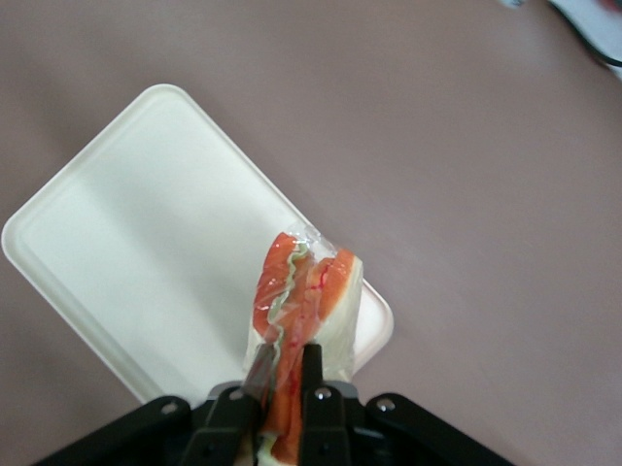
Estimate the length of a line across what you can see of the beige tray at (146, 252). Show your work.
True span ≈ 27.0 cm
Edge pixels: (83, 338), (259, 172)
Apparent span = sqrt((259 - 83)^2 + (338 - 172)^2) = 242 px
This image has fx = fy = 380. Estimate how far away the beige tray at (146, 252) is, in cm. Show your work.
Depth = focal length * true span / apparent span = 380 * 27.0 / 242 = 42.4 cm
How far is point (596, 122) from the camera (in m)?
0.426
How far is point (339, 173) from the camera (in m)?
0.423
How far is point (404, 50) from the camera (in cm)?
42.8
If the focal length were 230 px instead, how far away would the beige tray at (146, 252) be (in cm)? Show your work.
Depth = focal length * true span / apparent span = 230 * 27.0 / 242 = 25.7 cm
